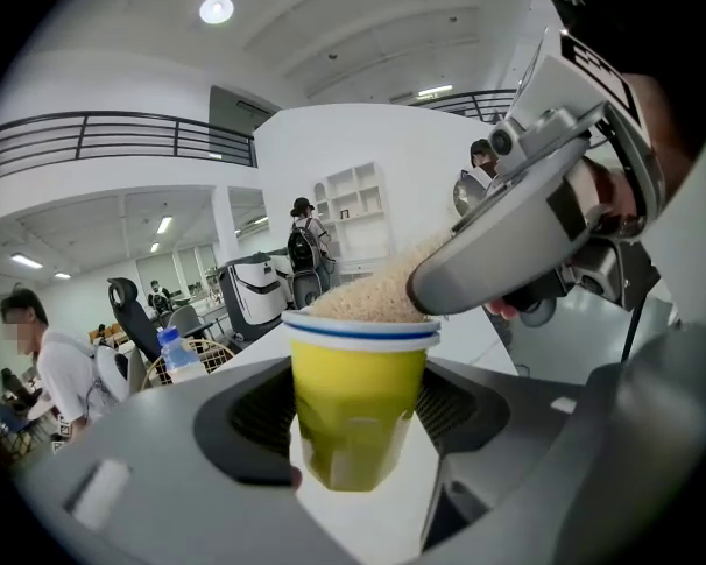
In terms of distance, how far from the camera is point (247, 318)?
195.1 cm

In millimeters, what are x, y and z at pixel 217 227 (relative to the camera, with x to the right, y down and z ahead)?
(-2197, -863, 2345)

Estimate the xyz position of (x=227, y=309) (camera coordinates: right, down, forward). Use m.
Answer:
(-1.615, 0.362, 1.988)

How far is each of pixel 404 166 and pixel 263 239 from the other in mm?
5754

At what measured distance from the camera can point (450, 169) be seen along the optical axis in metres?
1.700

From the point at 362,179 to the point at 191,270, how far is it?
246.92 inches

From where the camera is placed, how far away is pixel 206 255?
17.145 feet

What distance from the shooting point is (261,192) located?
9.989ft

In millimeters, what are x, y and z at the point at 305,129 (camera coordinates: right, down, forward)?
(-756, -2425, 2184)

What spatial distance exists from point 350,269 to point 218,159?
118.23 inches

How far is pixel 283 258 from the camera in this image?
2.426 meters

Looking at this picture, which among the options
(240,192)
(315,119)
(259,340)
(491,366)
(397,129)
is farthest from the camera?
(240,192)

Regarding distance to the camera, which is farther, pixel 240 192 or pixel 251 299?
pixel 240 192

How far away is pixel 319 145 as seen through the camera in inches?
86.07

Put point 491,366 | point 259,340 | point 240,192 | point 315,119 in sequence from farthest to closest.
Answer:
point 240,192
point 315,119
point 259,340
point 491,366

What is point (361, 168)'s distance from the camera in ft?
6.366

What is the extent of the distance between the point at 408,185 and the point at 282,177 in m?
2.111

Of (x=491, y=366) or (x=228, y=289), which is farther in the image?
(x=228, y=289)

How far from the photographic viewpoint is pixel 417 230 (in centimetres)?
207.8

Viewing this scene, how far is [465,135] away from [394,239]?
1.609 m

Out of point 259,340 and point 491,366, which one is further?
point 259,340

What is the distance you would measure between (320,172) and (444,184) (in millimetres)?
1733

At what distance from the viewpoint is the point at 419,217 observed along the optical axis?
2.018m
